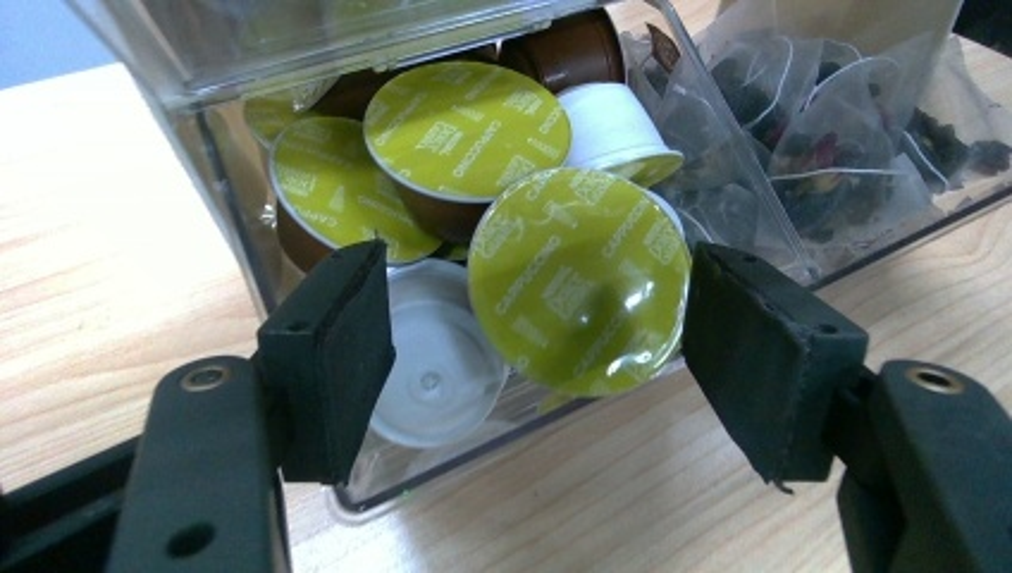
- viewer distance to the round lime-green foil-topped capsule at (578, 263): 12 cm
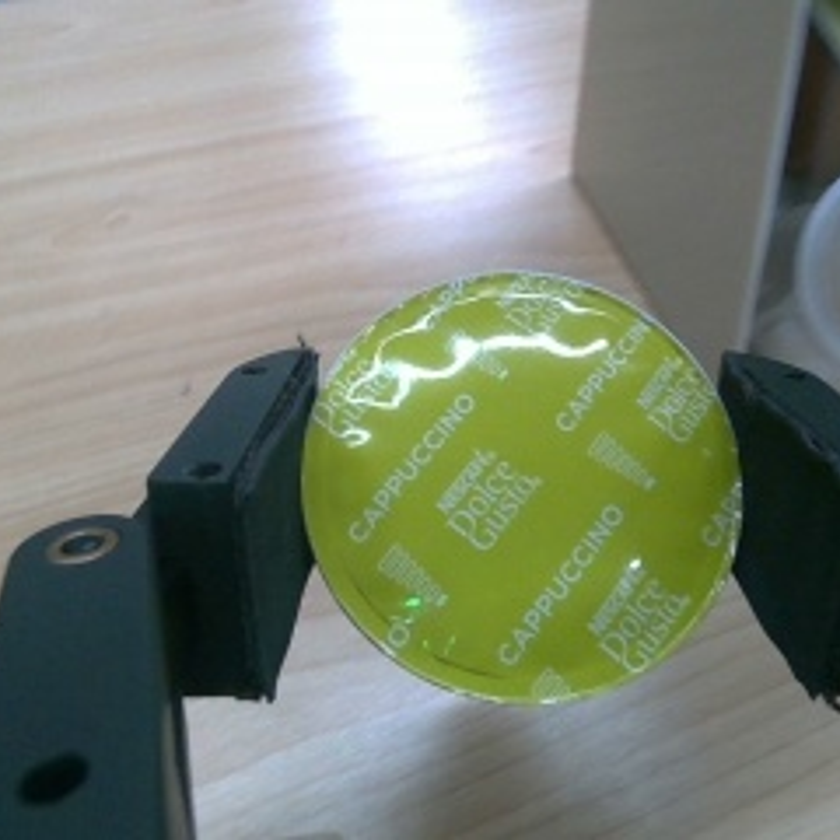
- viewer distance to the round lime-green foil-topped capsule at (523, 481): 8 cm
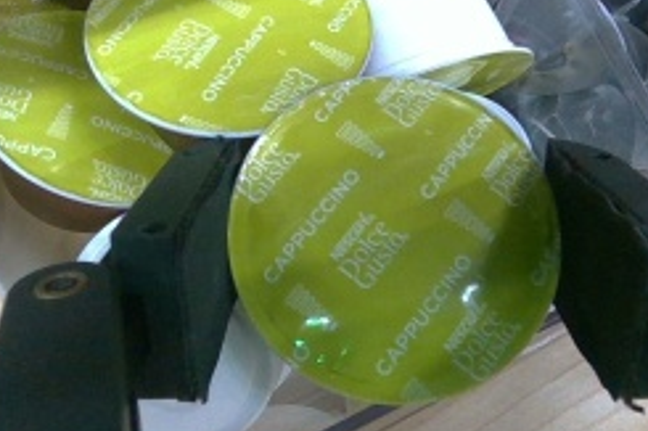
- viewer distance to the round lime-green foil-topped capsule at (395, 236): 8 cm
